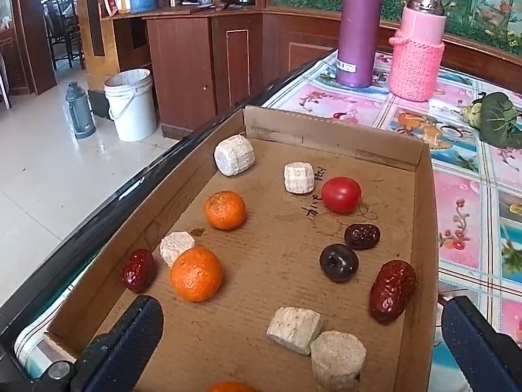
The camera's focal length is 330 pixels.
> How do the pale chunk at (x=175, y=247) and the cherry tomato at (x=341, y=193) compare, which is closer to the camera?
pale chunk
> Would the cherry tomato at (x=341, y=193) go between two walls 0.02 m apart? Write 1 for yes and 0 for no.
0
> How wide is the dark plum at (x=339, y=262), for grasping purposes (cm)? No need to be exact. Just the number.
3
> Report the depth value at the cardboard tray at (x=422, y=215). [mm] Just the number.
267
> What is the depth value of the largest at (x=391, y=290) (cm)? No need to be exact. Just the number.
20
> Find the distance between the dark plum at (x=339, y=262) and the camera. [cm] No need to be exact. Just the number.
22
